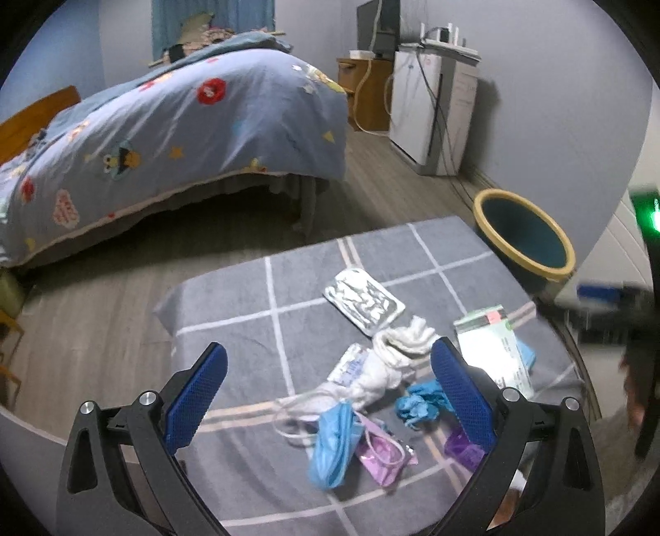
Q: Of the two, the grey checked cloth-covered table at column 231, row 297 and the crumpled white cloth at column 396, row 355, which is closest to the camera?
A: the crumpled white cloth
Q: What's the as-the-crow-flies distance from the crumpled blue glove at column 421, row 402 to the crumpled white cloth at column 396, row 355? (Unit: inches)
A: approx. 2.7 inches
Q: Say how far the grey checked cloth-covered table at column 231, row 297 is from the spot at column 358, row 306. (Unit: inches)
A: approx. 6.8 inches
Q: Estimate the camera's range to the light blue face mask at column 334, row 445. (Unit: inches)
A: approx. 6.9 inches
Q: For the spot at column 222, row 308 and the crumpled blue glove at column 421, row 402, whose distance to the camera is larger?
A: the spot at column 222, row 308
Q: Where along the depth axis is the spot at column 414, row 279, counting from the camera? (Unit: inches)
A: approx. 13.9 inches
